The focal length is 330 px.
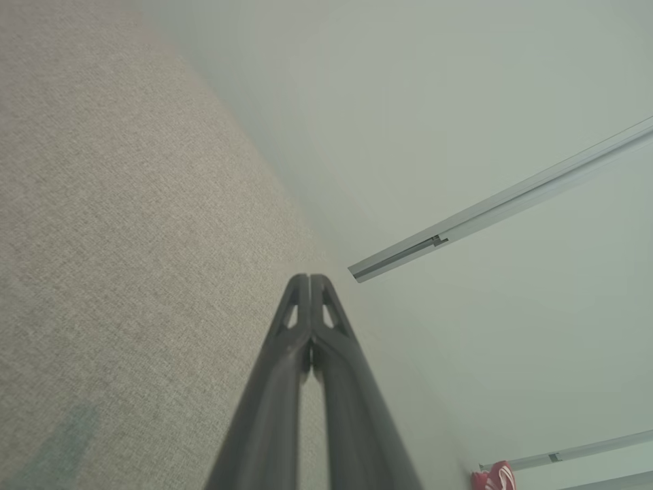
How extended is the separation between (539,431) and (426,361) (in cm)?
54.1

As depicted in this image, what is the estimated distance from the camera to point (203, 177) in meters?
0.30

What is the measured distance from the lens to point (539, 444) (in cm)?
116.9

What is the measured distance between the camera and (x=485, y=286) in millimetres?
890

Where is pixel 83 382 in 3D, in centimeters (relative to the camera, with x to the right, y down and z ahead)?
(-11.2, 6.3, 14.3)

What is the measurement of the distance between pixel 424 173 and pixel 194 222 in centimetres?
61.5

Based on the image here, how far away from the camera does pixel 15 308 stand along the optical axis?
13.4 centimetres

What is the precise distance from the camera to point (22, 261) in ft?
0.47

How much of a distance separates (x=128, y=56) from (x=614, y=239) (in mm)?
1022

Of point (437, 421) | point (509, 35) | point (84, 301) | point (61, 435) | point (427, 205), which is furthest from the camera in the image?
point (427, 205)

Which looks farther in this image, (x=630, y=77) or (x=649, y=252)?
(x=649, y=252)

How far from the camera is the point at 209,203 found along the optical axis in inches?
11.13

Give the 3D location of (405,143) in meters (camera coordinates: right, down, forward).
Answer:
(0.173, -0.218, 0.728)

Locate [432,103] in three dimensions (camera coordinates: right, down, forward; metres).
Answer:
(0.217, -0.288, 0.687)

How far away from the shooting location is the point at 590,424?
109.4cm

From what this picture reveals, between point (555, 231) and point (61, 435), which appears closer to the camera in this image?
point (61, 435)

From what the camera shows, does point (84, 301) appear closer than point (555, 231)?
Yes

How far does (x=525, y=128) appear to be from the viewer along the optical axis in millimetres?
696

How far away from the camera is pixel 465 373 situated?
3.420 ft

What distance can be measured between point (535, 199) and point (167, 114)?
2.575 feet

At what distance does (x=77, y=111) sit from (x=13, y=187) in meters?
0.08

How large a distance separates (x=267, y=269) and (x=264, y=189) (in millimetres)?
129

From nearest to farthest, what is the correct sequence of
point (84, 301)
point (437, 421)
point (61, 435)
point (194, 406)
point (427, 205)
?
point (61, 435) → point (84, 301) → point (194, 406) → point (437, 421) → point (427, 205)
